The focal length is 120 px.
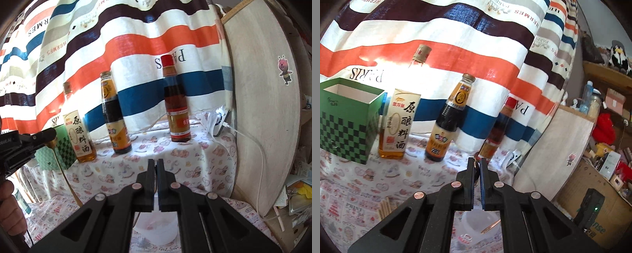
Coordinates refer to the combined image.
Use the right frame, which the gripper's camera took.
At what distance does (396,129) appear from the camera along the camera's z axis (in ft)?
0.667

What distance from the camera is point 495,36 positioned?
0.778 feet

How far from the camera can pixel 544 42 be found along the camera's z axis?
29.9cm

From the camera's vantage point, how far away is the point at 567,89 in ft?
1.206

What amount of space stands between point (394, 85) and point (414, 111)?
6.8 centimetres

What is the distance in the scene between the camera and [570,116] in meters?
0.339

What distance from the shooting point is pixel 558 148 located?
1.167 feet

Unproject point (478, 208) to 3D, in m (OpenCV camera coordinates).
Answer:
(0.010, 0.213, 0.276)

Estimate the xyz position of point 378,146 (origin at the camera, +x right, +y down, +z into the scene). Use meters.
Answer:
(-0.239, 0.041, 0.222)

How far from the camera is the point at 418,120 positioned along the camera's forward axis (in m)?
0.285

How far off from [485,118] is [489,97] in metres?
0.050

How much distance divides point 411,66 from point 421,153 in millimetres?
230

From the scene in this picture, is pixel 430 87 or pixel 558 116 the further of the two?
pixel 558 116

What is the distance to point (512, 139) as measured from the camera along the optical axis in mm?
409

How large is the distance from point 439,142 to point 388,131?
0.131 metres

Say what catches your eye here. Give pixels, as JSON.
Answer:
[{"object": "slim metal utensil", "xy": [475, 165]}]

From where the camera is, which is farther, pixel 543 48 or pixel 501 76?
pixel 543 48

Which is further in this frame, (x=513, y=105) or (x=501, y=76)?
(x=513, y=105)
